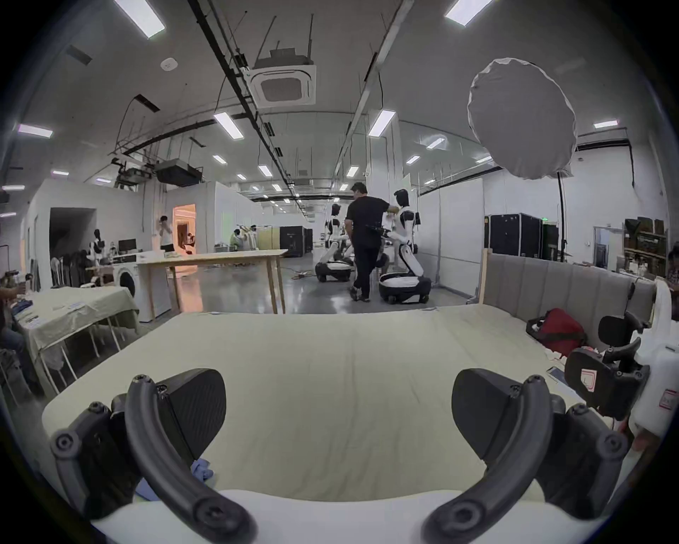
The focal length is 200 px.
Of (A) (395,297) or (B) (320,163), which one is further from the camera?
(B) (320,163)

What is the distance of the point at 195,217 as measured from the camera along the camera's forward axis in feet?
18.824

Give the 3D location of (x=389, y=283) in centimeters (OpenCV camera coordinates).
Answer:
(65.9, 14.3, 259.6)

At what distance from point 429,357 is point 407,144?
25.421 feet

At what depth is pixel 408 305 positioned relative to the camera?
2.487m

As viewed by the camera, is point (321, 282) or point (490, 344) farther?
point (321, 282)

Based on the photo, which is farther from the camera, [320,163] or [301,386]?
[320,163]

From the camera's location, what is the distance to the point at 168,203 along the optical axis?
5408 mm

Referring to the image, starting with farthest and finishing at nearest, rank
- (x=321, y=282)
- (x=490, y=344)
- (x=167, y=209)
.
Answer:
1. (x=167, y=209)
2. (x=321, y=282)
3. (x=490, y=344)

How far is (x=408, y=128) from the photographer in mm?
5657

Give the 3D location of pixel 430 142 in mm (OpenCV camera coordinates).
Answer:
(3394, -4895, 6048)

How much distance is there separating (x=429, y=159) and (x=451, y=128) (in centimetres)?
177.8

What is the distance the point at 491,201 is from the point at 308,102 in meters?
7.086

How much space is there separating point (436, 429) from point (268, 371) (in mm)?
513

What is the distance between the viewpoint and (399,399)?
1.476ft

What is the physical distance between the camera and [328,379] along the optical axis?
548 mm

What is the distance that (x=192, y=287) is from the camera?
362.7cm

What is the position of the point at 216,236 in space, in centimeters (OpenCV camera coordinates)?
(-418.1, -121.3, 593.5)

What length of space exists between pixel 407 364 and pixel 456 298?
8.537 feet

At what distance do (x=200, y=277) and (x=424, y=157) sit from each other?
29.355ft

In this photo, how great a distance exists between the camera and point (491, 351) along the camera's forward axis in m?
0.600

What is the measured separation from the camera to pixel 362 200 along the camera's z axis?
251.3cm

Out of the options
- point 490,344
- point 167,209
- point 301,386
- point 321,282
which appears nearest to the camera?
point 301,386
